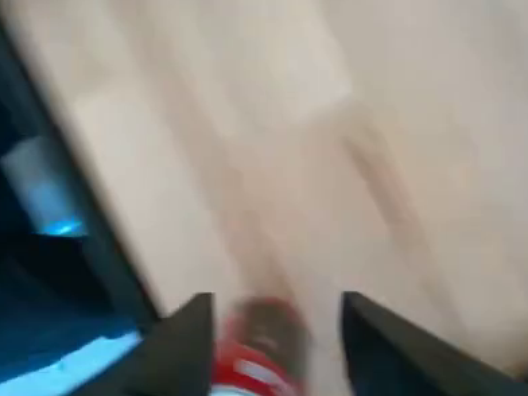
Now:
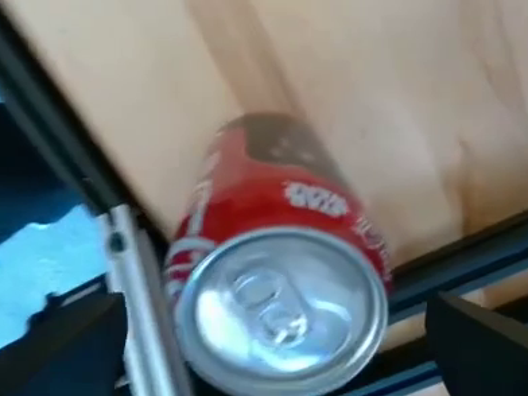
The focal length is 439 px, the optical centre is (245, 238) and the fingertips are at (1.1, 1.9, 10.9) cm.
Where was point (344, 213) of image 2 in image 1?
[279, 387]
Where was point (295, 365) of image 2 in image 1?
out of view
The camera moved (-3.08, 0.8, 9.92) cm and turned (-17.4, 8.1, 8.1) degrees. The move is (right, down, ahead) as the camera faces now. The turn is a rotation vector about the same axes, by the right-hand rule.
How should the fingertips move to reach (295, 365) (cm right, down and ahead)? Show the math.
Match in image 1: out of view, so can't triangulate
Depth ~ 12.1 cm
Right of the camera = (x - centre x) * depth / focal length = (295 - 245) * 12.1 / 439 = 1.4 cm
Down from the camera = (y - centre y) * depth / focal length = (365 - 238) * 12.1 / 439 = 3.5 cm
From the fingertips = (right, down, depth) - fingertips = (1.4, 3.5, 12.1) - (1.1, 1.9, 10.9) = (0.3, 1.6, 1.2) cm
Between the fingers? no
